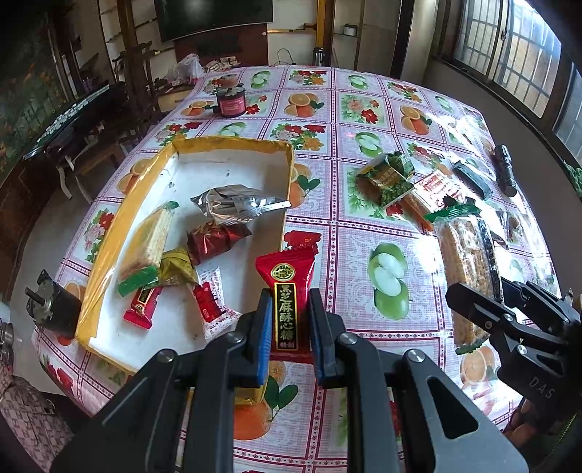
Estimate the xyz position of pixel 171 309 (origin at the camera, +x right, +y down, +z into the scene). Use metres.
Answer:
(-0.112, 0.067, 0.186)

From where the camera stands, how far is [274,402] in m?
0.15

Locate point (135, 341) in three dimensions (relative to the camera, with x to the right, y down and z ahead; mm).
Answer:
(-151, 99, 164)

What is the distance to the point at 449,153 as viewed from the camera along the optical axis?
342 mm

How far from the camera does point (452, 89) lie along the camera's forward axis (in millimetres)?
1100

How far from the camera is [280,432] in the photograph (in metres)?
0.13

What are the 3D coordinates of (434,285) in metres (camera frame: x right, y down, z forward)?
(0.158, 0.050, 0.203)

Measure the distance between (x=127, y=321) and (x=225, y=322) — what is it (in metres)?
0.11

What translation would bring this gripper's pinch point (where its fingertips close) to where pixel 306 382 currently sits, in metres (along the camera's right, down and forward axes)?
(0.014, 0.082, 0.027)

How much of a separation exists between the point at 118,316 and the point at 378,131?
0.49m

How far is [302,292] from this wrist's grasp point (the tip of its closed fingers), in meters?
0.02

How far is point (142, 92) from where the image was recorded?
3.314ft

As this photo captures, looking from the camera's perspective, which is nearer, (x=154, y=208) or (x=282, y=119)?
(x=154, y=208)

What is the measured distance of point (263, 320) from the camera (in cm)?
8.9

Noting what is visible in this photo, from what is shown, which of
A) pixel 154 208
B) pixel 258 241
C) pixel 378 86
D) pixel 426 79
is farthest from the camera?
pixel 426 79

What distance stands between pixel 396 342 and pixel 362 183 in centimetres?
20.0

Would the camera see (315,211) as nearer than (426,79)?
Yes

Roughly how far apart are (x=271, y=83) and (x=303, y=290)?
52.4 centimetres

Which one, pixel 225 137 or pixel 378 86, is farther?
pixel 378 86

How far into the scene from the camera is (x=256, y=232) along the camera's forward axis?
0.24 metres

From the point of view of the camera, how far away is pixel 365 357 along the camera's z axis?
6.6 centimetres

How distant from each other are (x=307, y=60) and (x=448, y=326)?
2476 millimetres

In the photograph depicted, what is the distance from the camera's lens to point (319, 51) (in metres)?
1.48

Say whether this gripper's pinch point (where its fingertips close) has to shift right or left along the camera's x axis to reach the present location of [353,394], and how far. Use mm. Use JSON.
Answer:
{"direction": "right", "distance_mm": 19}

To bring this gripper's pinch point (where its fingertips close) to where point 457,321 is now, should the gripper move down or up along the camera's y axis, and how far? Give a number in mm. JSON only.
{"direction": "down", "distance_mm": 20}

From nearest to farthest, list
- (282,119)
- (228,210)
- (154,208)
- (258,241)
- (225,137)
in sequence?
1. (228,210)
2. (258,241)
3. (154,208)
4. (225,137)
5. (282,119)

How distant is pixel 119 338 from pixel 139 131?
4.981 feet
